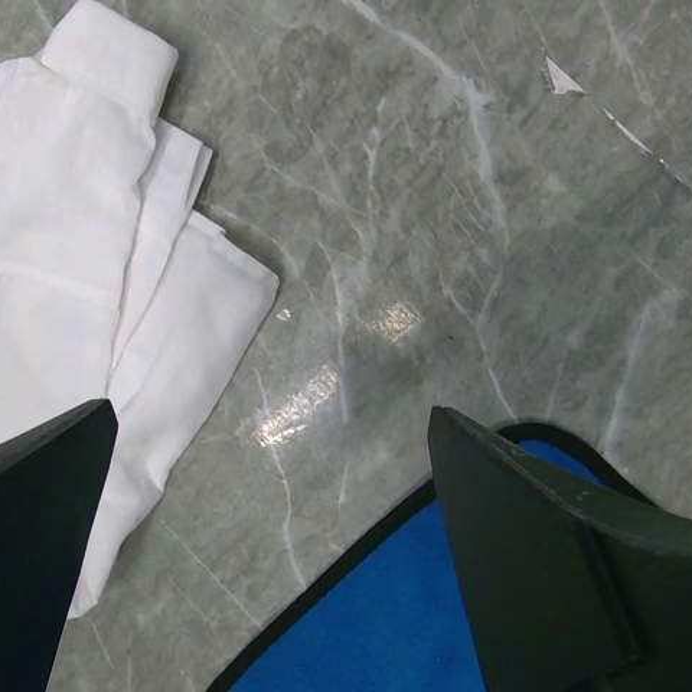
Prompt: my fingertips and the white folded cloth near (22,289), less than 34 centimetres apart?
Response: Yes.

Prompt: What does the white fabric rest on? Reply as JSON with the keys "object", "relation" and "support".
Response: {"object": "white fabric", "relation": "on", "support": "grey marble-patterned surface"}

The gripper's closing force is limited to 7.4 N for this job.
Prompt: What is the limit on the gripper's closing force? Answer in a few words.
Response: 7.4 N

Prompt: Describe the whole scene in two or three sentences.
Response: A folded white cloth or garment lies on a grey, marble-patterned surface with pale veins and a few worn or torn spots. A blue item with a black border is partly visible at the bottom. Dark gripper fingers come into view from the lower left and lower right.

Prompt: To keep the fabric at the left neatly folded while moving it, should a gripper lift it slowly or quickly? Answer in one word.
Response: Slowly

